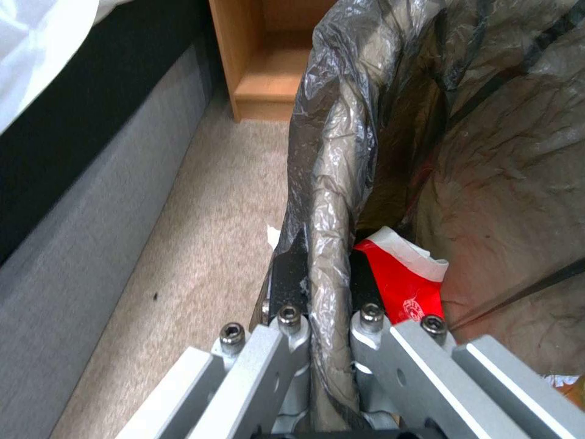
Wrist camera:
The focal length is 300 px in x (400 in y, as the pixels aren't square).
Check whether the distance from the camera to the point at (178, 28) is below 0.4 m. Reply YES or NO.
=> NO
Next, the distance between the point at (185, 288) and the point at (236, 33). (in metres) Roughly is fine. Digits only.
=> 0.49
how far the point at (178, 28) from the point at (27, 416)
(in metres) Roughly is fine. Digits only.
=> 0.56
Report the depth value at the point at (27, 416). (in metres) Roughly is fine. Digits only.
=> 0.40
